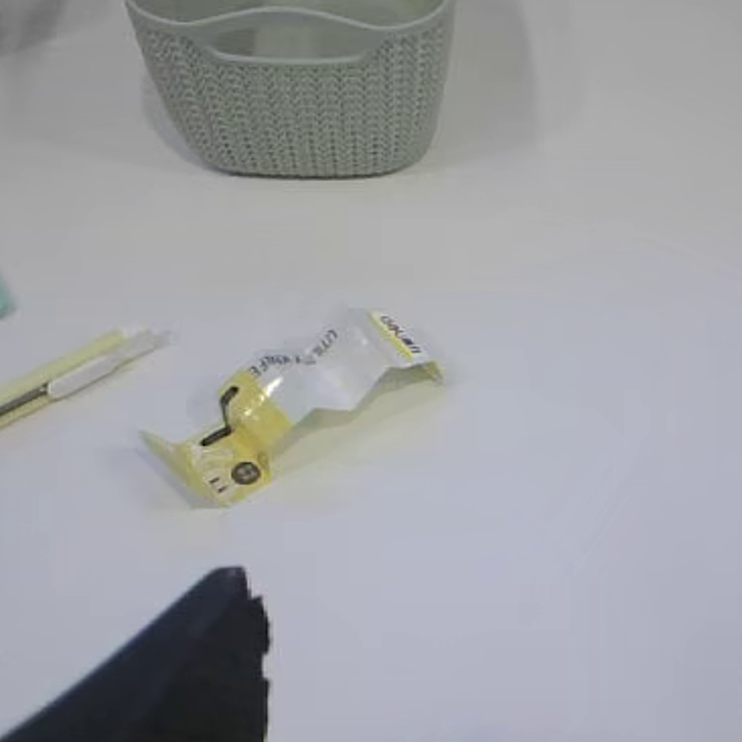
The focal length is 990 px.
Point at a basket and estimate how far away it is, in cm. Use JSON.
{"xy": [319, 88], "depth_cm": 45.8}
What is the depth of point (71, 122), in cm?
53.0
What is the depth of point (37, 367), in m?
0.42
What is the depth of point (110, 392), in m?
0.42
